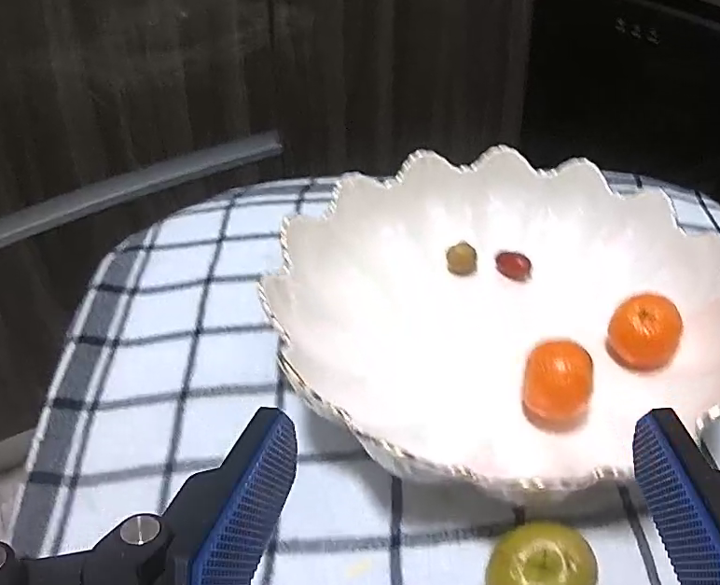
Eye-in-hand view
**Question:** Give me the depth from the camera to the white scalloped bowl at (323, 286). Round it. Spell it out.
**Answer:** Fourteen inches

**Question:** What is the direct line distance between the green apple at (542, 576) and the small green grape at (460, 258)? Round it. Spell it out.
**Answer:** Nine inches

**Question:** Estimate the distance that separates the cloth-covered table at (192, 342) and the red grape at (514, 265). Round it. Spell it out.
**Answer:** Nine inches

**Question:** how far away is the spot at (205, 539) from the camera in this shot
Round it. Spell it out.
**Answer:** Three inches

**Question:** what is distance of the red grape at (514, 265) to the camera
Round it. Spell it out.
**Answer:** Fifteen inches

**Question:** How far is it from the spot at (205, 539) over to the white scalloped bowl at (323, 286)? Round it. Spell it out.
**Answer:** Eleven inches

